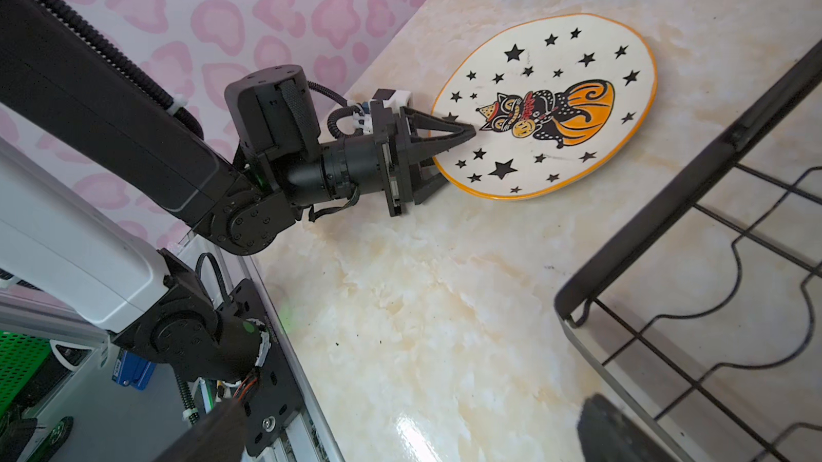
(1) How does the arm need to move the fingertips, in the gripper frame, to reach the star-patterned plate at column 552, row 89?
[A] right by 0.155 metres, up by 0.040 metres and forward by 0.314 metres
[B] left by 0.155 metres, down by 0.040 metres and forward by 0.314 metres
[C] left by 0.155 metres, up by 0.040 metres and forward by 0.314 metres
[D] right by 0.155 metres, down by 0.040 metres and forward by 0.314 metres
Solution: A
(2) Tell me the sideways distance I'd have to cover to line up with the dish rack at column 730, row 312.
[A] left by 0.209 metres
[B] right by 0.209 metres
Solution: B
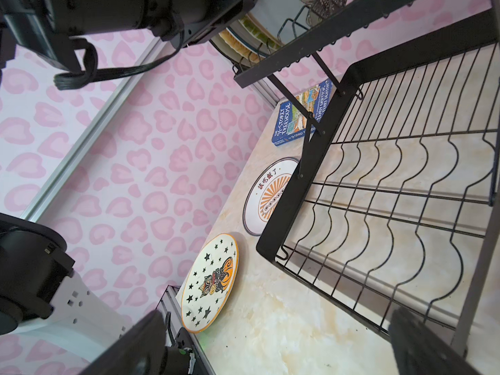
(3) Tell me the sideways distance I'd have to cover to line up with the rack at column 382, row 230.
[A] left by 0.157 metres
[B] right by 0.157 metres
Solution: B
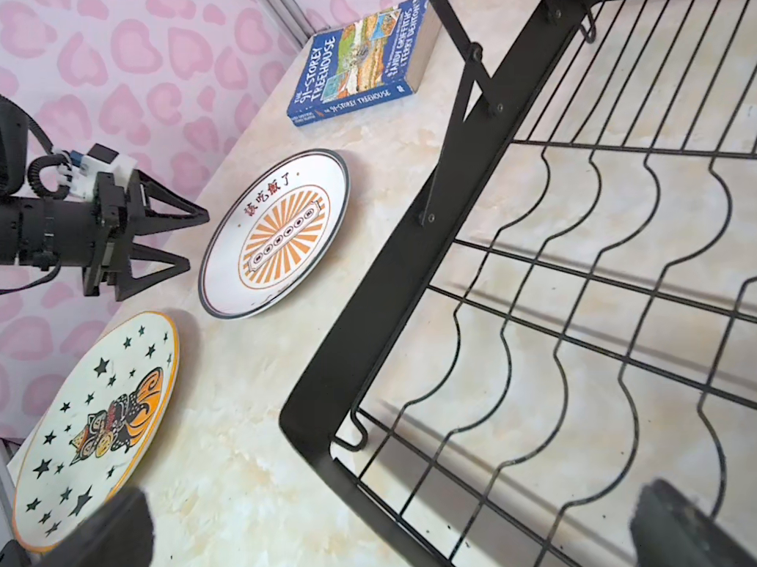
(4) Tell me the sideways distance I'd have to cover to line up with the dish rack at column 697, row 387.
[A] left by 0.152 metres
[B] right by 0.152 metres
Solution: B
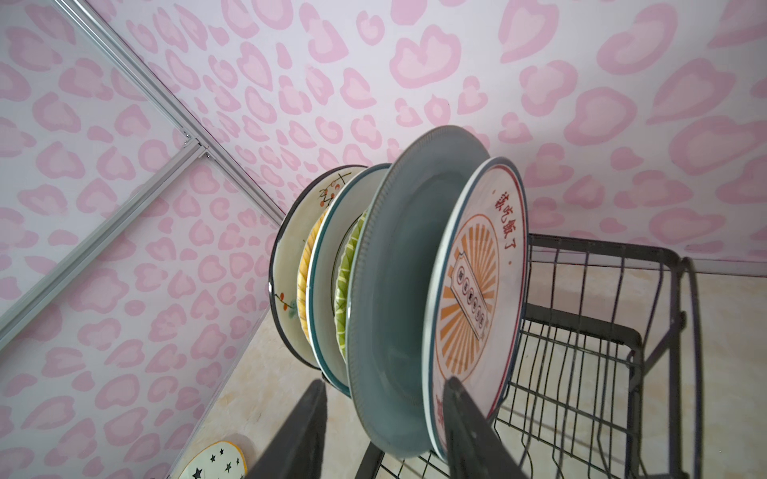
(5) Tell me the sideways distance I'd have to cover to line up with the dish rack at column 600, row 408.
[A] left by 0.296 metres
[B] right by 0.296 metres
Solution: B
